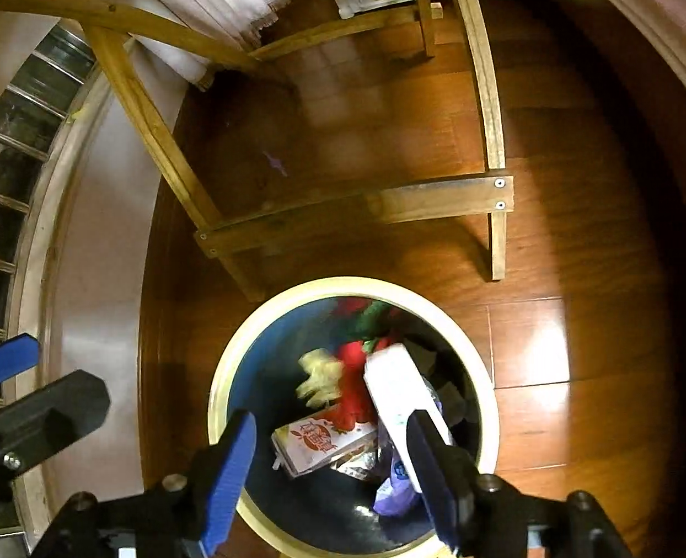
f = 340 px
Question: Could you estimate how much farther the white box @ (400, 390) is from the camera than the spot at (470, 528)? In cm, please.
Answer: 17.5 centimetres

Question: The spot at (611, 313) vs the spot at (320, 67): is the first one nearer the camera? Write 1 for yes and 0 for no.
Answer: 1

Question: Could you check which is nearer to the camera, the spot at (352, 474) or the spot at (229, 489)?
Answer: The spot at (229, 489)

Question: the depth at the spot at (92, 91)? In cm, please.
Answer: 48.6 centimetres

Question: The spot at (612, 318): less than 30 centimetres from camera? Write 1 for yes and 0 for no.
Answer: 0

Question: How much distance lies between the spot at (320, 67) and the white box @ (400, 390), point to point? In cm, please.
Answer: 76.0 centimetres

